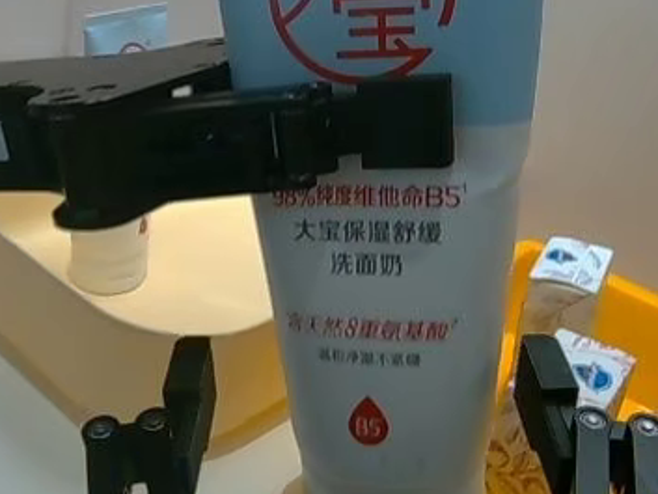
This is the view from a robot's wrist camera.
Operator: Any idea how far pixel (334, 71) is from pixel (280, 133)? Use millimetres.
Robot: I'd say 20 millimetres.
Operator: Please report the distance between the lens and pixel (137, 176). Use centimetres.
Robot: Roughly 13.9 centimetres from the viewpoint.
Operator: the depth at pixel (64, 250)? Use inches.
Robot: Looks like 19.3 inches.
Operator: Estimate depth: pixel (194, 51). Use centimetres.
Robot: The camera is 17.6 centimetres from pixel (194, 51).
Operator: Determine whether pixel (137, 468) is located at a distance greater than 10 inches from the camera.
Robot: no
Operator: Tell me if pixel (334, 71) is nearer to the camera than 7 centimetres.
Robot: no
